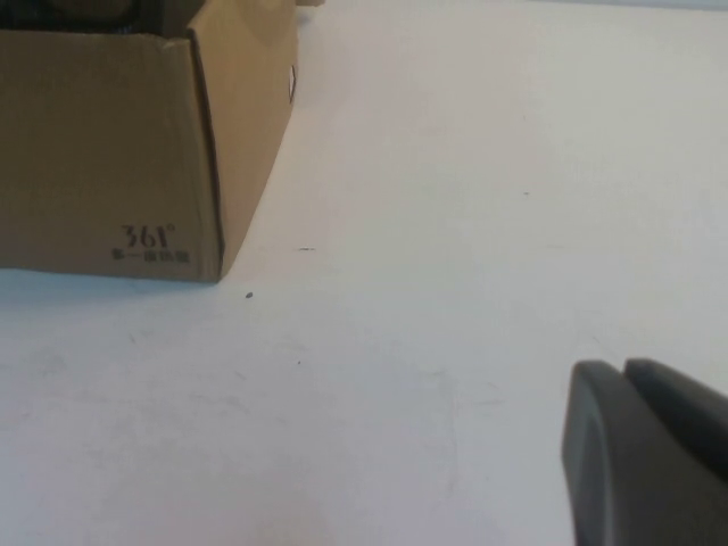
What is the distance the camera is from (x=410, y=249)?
0.374 metres

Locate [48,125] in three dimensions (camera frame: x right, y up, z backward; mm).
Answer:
(-129, 66, -291)

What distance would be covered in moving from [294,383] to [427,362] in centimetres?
6.1

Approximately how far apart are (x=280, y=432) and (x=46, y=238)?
6.12 inches

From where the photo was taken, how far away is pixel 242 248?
370 millimetres

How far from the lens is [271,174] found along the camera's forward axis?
0.430 m

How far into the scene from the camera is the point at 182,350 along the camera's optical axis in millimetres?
311

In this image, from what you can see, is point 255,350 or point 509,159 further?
point 509,159

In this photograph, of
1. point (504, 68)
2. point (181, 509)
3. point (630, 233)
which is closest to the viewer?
point (181, 509)

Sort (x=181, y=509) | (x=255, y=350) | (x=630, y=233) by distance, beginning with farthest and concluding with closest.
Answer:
(x=630, y=233) → (x=255, y=350) → (x=181, y=509)

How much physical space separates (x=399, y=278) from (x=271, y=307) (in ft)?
0.226

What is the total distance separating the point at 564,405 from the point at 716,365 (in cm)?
7.9

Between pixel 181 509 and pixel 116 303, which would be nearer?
pixel 181 509

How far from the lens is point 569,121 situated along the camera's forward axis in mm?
497

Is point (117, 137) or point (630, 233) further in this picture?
point (630, 233)

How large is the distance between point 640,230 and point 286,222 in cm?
20.3

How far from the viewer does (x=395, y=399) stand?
0.291m

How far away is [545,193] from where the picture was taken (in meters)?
0.421

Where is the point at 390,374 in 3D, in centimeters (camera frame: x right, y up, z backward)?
(1.6, -4.1, -30.2)

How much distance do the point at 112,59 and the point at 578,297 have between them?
240 millimetres

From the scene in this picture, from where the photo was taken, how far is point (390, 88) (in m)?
0.536

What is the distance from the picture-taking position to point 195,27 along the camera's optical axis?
267mm

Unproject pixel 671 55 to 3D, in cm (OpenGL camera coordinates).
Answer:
(27.5, 19.6, -59.9)
